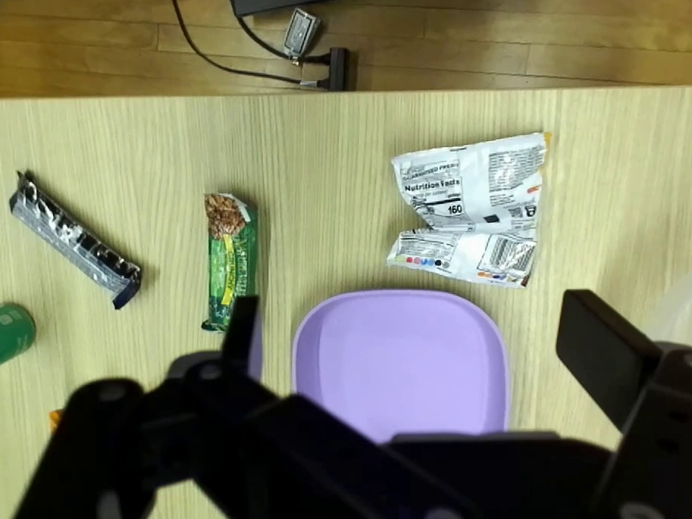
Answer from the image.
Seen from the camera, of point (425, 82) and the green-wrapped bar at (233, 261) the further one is point (425, 82).
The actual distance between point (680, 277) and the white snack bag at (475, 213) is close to 17.2 cm.
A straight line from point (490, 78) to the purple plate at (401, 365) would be 80.7 cm long.
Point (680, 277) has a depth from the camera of 46.0 cm.
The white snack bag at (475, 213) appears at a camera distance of 44.1 cm.
